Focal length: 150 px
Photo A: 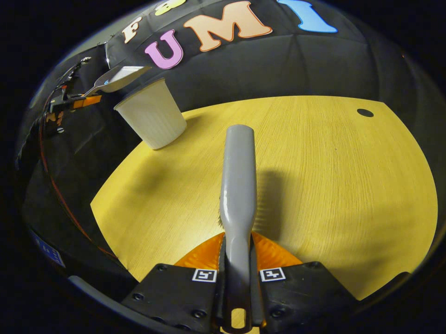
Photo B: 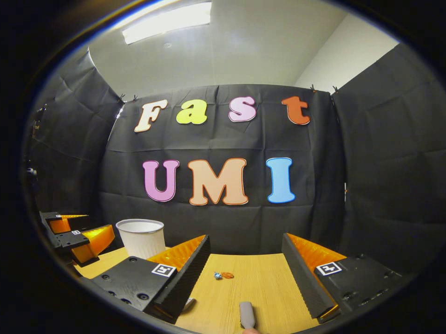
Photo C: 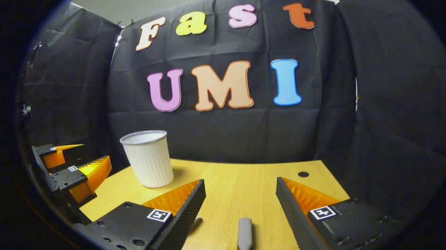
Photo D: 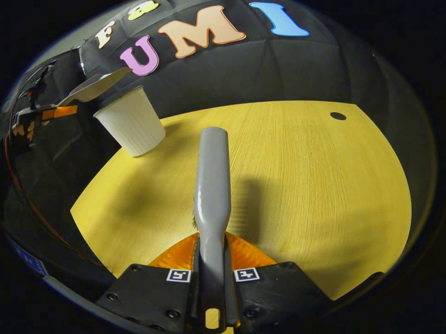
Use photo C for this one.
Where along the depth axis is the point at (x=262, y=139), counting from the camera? 0.676 metres
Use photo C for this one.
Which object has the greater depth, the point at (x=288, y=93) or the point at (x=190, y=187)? The point at (x=288, y=93)
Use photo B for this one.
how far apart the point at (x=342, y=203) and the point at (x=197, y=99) 1.375 metres
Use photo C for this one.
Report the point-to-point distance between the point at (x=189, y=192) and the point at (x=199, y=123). 0.626 metres
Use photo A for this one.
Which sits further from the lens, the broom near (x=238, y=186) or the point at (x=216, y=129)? The point at (x=216, y=129)
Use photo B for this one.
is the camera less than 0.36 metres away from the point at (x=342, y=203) No
